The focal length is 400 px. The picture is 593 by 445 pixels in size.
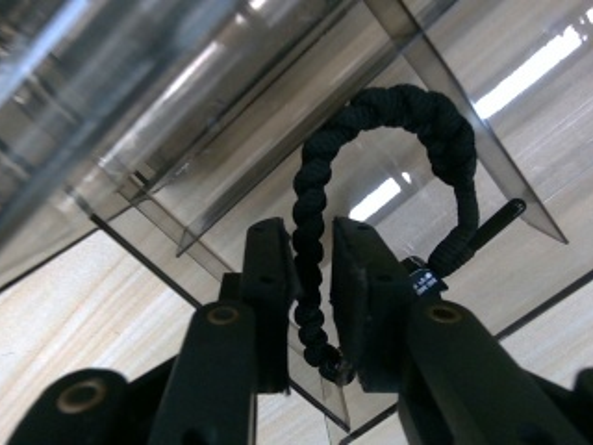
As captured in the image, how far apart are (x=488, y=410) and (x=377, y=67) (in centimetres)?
11.2

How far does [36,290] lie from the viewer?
153mm

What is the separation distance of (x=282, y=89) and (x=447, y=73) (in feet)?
0.180

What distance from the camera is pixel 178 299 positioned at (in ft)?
0.513

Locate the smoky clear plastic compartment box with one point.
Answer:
[162, 119]

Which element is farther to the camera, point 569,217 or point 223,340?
point 569,217

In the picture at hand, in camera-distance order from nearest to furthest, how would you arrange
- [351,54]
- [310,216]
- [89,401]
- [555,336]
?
1. [89,401]
2. [310,216]
3. [351,54]
4. [555,336]

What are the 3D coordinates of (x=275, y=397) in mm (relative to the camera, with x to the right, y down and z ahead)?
(-9, 74, 170)

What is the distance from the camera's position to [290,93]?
135 millimetres

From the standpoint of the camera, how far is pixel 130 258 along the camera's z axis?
151 mm

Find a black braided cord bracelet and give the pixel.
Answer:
(384, 167)

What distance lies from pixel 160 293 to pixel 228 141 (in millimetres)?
65

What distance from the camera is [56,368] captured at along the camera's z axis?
163 millimetres

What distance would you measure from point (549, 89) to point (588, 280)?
0.075 metres

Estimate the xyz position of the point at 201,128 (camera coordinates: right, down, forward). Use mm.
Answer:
(-33, -32, 138)

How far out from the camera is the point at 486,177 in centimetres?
14.6

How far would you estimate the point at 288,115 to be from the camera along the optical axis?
0.451 feet

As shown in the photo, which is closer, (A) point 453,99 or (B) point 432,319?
(B) point 432,319

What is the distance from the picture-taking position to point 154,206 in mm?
145
